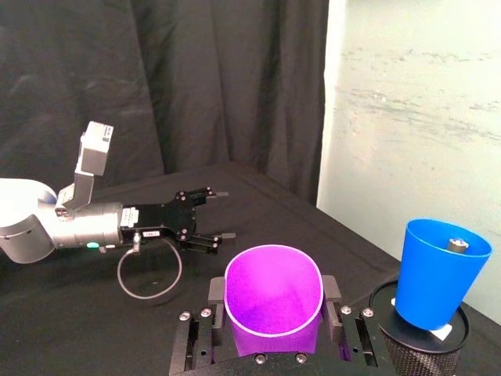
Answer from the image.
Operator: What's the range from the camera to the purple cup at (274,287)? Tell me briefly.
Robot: The estimated depth of the purple cup at (274,287) from the camera is 0.175 meters.
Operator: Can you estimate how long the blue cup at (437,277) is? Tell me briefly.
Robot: At its longest, the blue cup at (437,277) measures roughly 0.096 meters.
